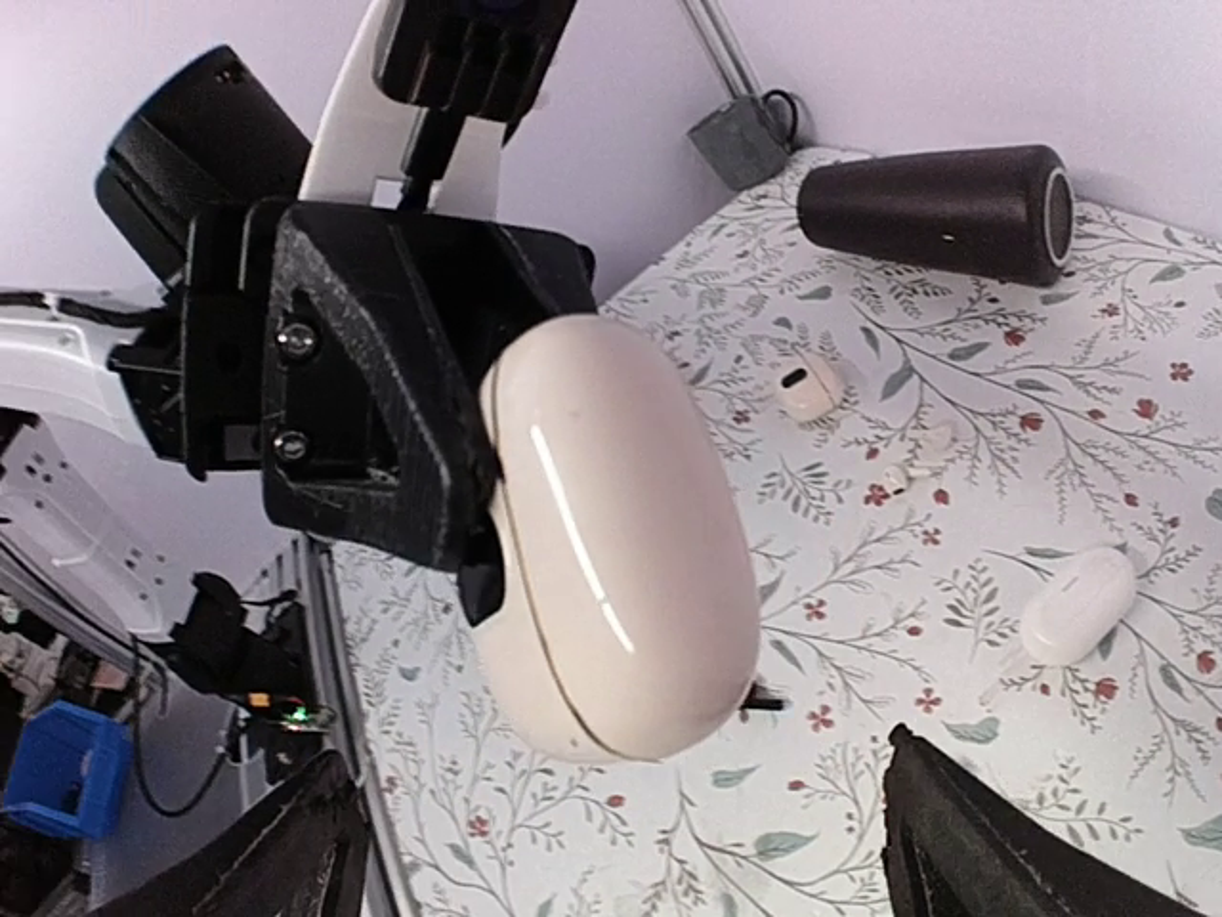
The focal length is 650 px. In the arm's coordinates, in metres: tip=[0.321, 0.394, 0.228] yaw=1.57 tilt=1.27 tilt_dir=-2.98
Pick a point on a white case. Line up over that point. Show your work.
White case: at (611, 564)
Spot straight below the gripper: (622, 788)
Error right in the picture ≈ 0.023 m
Error up in the picture ≈ 0.007 m
Picture right, in the arm's axes = (cos(yaw), sin(yaw)) = (cos(1.57), sin(1.57)) = (0.001, 1.000)
Picture up, in the arm's axes = (-sin(yaw), cos(yaw)) = (-1.000, 0.001)
Move = error right × picture right + error up × picture up = 0.023 × (0.001, 1.000) + 0.007 × (-1.000, 0.001) = (-0.007, 0.023) m
Goal = tip + move = (0.321, 0.394) + (-0.007, 0.023) = (0.314, 0.417) m
Distance to move = √((-0.007)² + 0.023²) = 0.024 m
Lined up already (within 0.02 m)? 0.024 ≥ 0.02, so no
